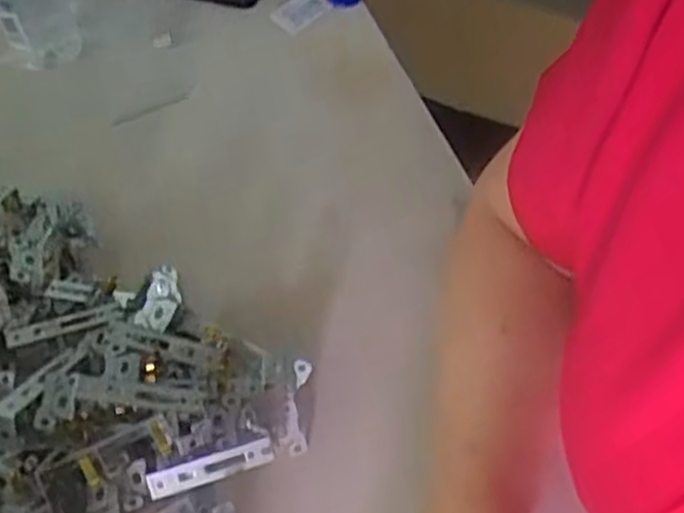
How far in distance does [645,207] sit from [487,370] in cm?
15.3

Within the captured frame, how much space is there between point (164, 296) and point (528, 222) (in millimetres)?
211

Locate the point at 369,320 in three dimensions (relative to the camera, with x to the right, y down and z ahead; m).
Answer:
(0.018, 0.041, 0.520)

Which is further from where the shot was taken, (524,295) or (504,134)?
(504,134)

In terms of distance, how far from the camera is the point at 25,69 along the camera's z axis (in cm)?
67.6

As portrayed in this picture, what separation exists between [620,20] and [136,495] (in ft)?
1.121

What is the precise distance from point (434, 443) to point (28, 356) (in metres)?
0.253

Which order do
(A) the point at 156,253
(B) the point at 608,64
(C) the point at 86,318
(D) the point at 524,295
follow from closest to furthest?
(B) the point at 608,64 < (D) the point at 524,295 < (C) the point at 86,318 < (A) the point at 156,253

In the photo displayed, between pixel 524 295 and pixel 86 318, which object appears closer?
pixel 524 295

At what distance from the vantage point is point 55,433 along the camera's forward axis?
449 mm

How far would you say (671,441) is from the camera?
0.894 feet

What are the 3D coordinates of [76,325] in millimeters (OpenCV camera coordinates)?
(-161, 42, 499)

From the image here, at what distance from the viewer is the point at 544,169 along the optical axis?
0.373 m

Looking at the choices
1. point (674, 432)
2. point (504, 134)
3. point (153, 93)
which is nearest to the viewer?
point (674, 432)

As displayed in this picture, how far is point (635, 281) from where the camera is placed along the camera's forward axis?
0.975ft

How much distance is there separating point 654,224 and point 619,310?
35 millimetres

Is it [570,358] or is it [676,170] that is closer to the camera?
[676,170]

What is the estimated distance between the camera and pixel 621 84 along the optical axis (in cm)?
30.6

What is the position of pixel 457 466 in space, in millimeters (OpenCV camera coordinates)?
(57, 104, 398)

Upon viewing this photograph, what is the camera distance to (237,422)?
459 millimetres

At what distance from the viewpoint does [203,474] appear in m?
0.432

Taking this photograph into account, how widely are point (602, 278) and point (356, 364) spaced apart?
0.227 metres

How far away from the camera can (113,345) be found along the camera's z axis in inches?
18.18
